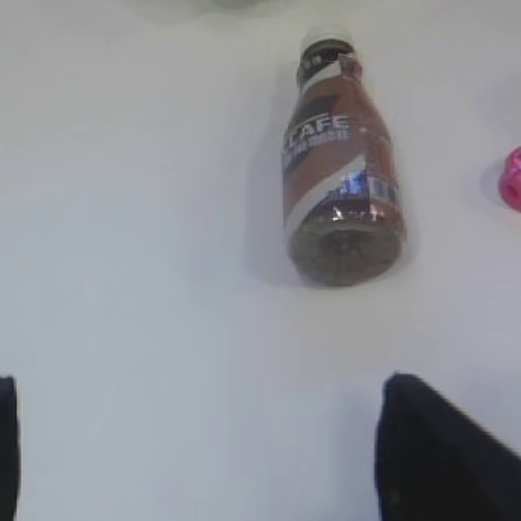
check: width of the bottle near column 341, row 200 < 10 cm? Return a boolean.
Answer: True
